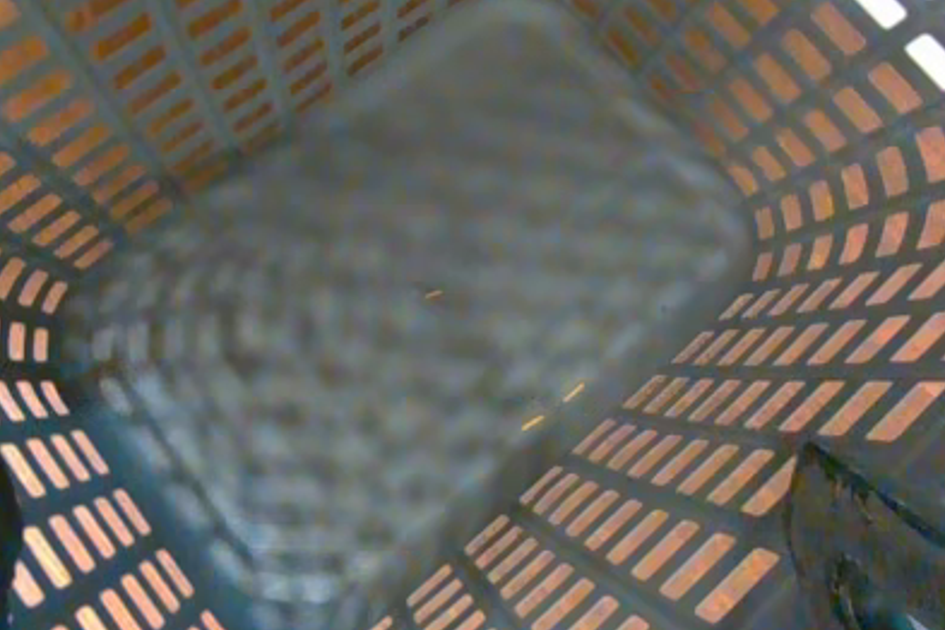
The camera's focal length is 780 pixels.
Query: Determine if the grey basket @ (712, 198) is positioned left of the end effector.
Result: no
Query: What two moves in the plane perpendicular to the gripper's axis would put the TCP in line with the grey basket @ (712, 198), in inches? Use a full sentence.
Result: It's 7 inches right and 5 inches down in the gripper's frame.
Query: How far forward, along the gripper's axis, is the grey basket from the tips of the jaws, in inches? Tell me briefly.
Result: 14 inches or so.
